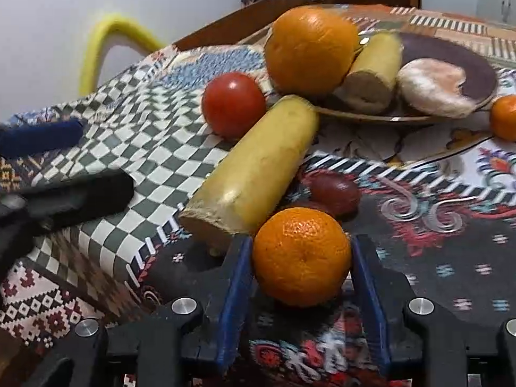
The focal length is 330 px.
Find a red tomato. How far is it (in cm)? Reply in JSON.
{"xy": [233, 103], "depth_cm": 21.7}
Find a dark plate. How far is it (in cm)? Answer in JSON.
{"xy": [480, 73], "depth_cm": 23.6}
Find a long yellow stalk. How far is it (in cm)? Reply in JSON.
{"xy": [254, 167], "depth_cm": 15.4}
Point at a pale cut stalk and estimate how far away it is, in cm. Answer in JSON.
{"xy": [372, 72], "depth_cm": 20.6}
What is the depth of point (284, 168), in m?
0.166
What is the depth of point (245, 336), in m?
0.120
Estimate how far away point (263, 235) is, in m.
0.115
